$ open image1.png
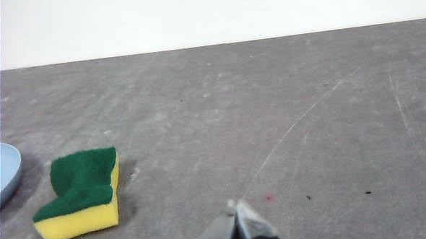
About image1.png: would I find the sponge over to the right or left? left
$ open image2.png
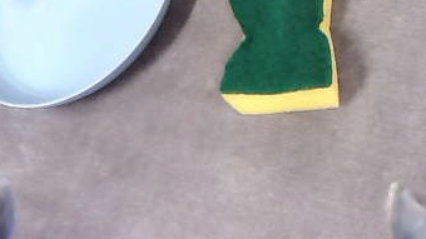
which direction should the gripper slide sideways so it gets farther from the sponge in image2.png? left
